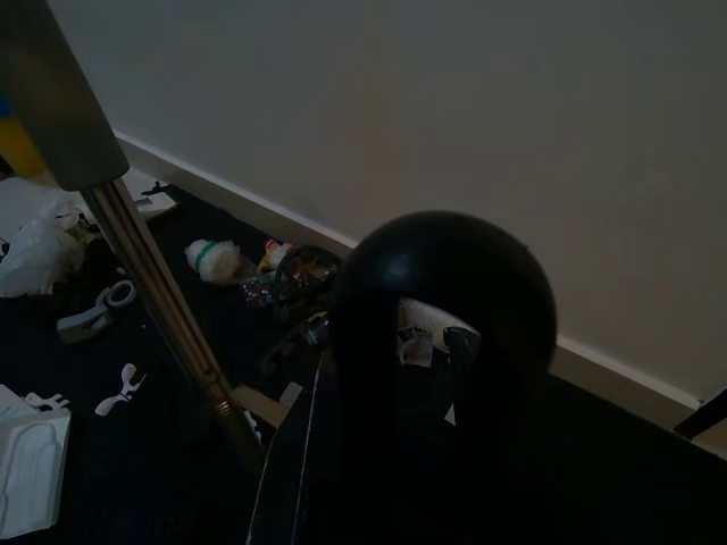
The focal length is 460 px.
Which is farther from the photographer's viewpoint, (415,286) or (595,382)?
(595,382)

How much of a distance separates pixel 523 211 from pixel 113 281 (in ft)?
2.238

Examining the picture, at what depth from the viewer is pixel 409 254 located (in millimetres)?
63

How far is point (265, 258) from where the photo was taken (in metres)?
0.808

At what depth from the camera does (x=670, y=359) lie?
1.827 feet

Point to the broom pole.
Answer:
(160,295)

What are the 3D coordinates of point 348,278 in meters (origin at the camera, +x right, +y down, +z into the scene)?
(-0.002, 0.002, 0.069)

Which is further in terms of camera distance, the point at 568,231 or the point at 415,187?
the point at 415,187

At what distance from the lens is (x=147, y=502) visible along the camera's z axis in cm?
58.6

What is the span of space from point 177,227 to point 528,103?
679 mm

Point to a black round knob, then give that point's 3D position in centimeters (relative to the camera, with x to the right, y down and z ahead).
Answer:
[443,285], at (1.1, 0.2, 6.1)

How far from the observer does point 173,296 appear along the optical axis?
195 millimetres

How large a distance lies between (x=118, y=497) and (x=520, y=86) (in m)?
0.674

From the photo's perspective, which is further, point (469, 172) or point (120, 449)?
point (120, 449)

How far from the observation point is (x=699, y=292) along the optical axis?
478 millimetres

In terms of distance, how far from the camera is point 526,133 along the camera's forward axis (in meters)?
0.470

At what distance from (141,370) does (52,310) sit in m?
0.200

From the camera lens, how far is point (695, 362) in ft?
1.772

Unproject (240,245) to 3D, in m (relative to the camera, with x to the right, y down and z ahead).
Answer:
(-0.219, -0.039, 0.854)
